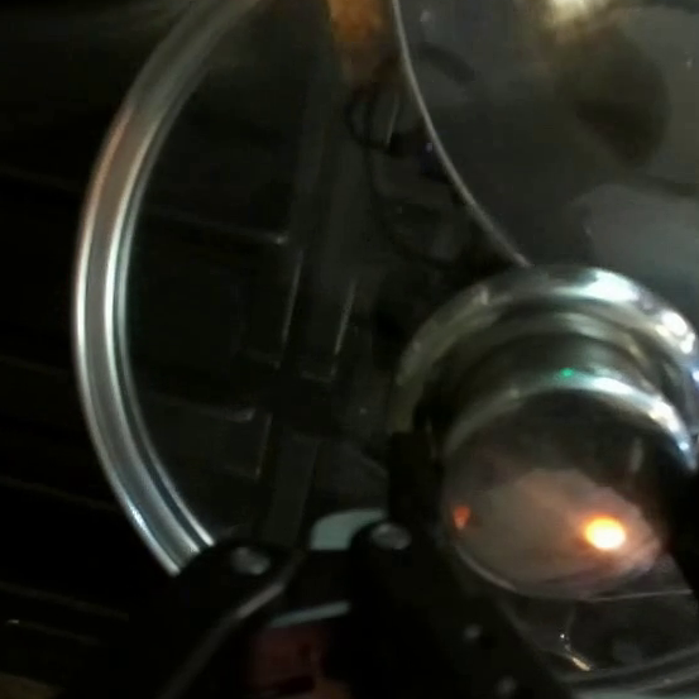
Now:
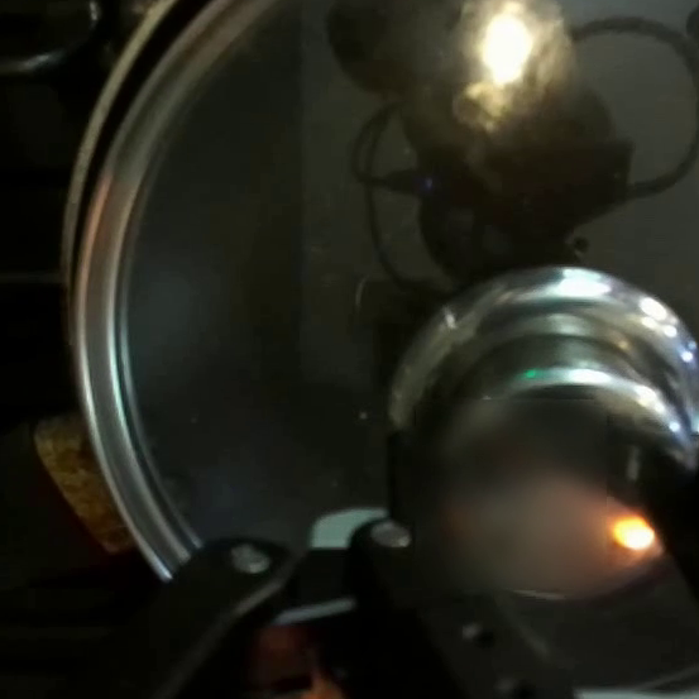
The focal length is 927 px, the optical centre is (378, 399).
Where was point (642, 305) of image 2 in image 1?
moved
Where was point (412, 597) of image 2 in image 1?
on the gripper
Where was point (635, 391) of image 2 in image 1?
moved
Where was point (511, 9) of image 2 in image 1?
out of view
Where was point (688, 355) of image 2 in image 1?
moved
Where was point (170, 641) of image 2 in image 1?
on the gripper
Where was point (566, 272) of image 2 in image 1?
moved
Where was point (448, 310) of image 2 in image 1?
moved
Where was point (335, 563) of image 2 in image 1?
on the gripper
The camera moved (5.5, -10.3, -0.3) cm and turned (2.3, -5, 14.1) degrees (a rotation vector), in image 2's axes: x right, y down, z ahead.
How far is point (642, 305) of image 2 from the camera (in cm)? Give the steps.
Same point in image 1: it moved, so can't triangulate
Estimated depth ≈ 16.5 cm
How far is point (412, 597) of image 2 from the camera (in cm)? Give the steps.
Same point in image 1: it moves with the camera, so can't triangulate
Estimated depth ≈ 10.7 cm
